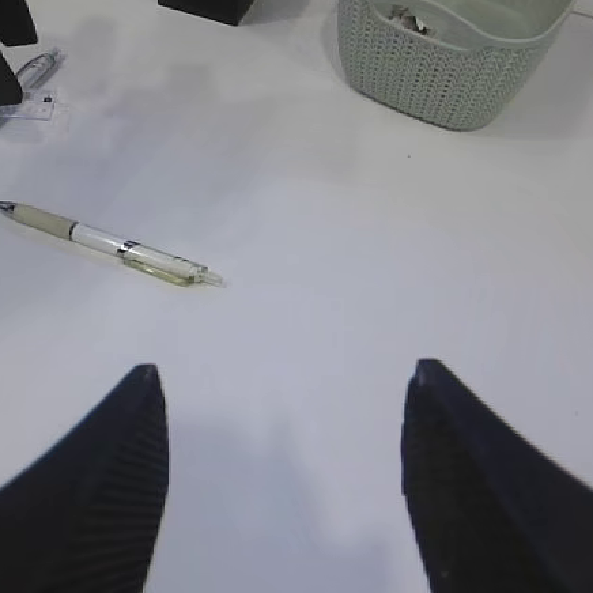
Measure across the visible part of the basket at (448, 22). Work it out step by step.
Actual size ≈ 14.6 cm
Edges: (339, 35), (555, 35)
Size in the image = 555 − 339 = 216 px
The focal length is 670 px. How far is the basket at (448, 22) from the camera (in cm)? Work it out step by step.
Distance from the camera = focal length × actual size ÷ size in the image = 670 × 14.6 ÷ 216 = 45.3 cm
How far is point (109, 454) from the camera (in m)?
0.09
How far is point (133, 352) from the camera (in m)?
0.37
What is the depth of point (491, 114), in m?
0.49
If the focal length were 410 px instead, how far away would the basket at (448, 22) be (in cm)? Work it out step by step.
Distance from the camera = focal length × actual size ÷ size in the image = 410 × 14.6 ÷ 216 = 27.7 cm
